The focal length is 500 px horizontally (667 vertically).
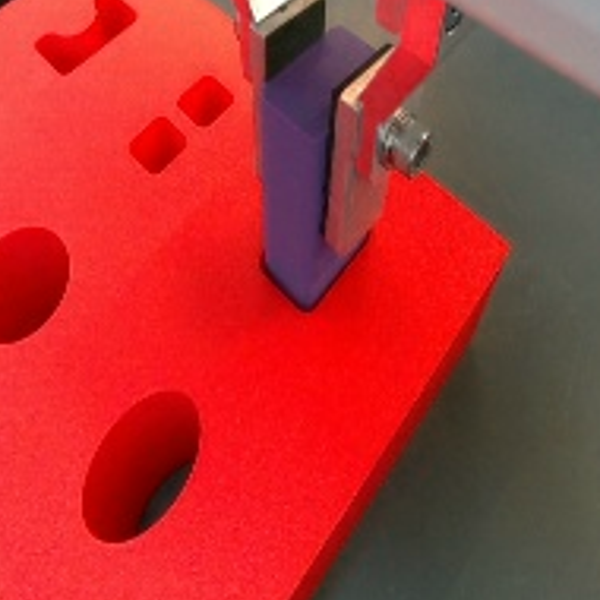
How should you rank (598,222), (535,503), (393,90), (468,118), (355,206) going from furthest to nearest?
1. (468,118)
2. (598,222)
3. (535,503)
4. (355,206)
5. (393,90)

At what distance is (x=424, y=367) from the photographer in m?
0.151

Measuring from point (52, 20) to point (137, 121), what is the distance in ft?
0.230

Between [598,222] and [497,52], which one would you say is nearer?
[598,222]

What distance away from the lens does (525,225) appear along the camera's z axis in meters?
0.233

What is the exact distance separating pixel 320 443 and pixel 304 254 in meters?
0.041

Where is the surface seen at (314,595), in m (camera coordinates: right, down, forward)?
(0.005, 0.076, 0.171)

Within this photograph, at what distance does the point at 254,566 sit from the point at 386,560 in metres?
0.065

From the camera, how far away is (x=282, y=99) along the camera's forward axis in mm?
126

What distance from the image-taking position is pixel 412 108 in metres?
0.265

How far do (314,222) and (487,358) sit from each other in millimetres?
107

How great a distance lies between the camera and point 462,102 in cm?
26.6

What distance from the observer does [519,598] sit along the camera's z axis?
17.1 cm

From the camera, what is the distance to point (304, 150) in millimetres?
124

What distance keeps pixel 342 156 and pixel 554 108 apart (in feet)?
0.646

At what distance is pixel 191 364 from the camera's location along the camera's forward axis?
0.151 meters

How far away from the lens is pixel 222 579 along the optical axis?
12.7 cm

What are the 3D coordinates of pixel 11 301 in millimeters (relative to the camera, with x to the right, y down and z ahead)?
(-109, 0, 182)

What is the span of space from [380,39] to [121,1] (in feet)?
0.474

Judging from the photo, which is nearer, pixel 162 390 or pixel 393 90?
pixel 393 90

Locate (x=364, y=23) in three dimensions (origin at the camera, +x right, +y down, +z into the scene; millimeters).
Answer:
(39, -123, 293)

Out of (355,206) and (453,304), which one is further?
(453,304)

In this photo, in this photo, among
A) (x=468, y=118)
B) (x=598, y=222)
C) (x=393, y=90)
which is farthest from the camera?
(x=468, y=118)
